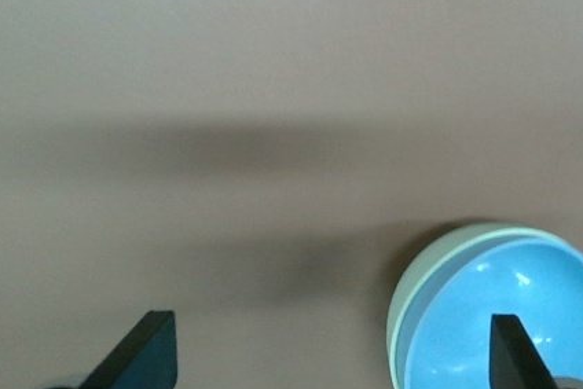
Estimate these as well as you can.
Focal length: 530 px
teleop check: sideways distance from claw to the blue bowl @ column 546, row 300?

5.0 inches right

How far does the blue bowl @ column 546, row 300 lie from the point of view of this shot?

13.7 inches

